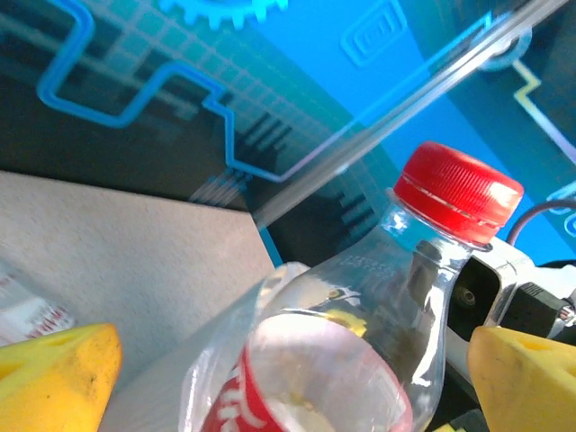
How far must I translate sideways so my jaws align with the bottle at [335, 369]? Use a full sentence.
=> I need to move sideways to line up with the bottle at [335, 369], and the move is 0.5in to the right.
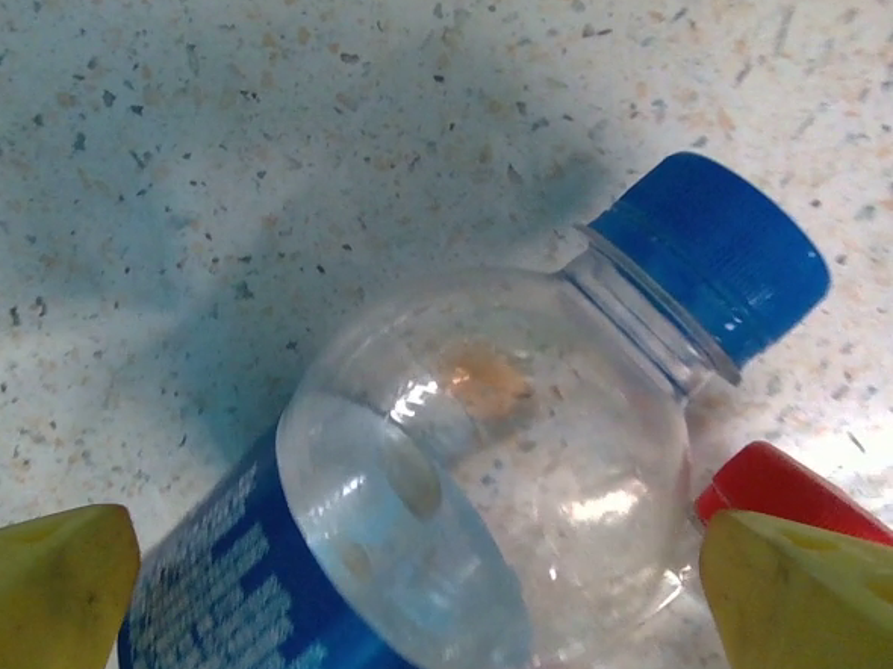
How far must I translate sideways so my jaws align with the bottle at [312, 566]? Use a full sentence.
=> I need to move sideways to line up with the bottle at [312, 566], and the move is 0.5in to the left.
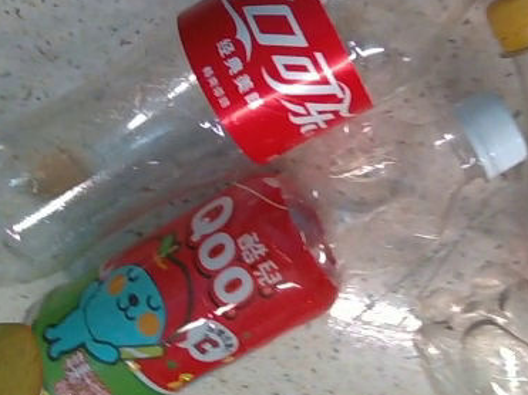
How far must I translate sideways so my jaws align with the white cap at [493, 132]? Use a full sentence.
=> I need to move sideways to line up with the white cap at [493, 132], and the move is 2.4in to the right.
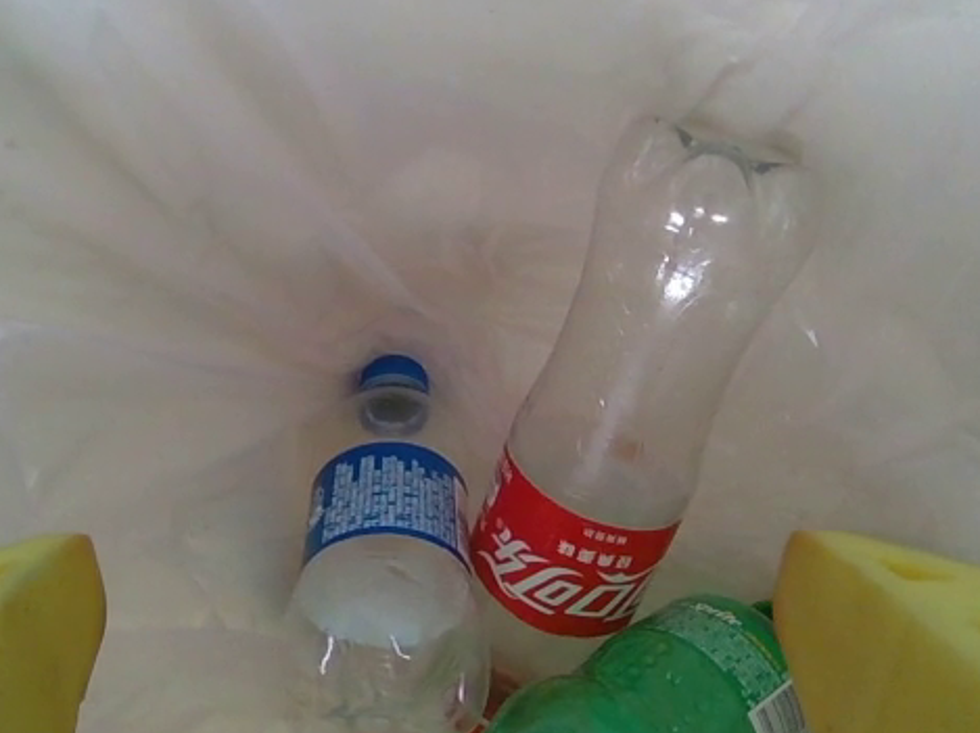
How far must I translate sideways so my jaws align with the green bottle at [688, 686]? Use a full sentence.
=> I need to move sideways to line up with the green bottle at [688, 686], and the move is 2.8in to the right.
